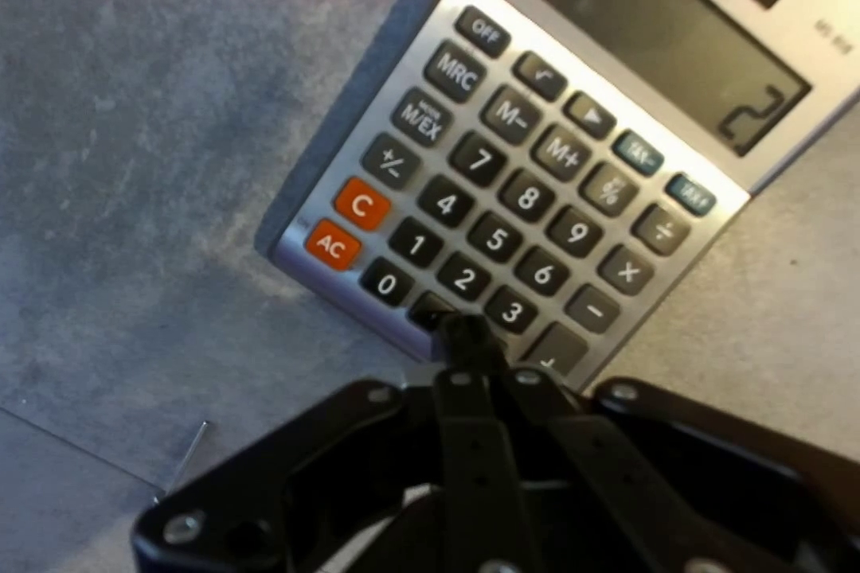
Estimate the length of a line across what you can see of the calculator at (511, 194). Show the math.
Physical span ≈ 13.5 cm
Endpoints: (282, 194), (756, 194)
Span in the image = 756 - 282 = 474 px
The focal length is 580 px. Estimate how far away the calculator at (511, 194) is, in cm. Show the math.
Distance from the camera = focal length * physical span / span in the image = 580 * 13.5 / 474 = 16.5 cm
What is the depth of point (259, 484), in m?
0.094
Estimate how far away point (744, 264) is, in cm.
18.3
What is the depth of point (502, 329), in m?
0.174
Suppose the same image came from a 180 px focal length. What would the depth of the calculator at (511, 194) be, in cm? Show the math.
Distance from the camera = focal length * physical span / span in the image = 180 * 13.5 / 474 = 5.1 cm
